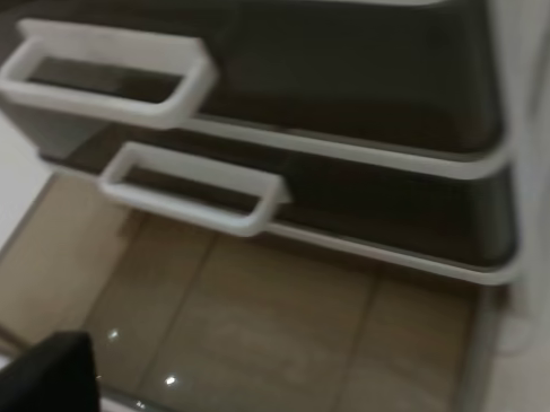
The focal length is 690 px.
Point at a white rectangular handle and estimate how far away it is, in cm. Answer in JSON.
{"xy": [264, 185], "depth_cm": 37.8}
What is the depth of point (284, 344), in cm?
45.0
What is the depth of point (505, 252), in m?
0.348
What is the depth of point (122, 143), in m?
0.418
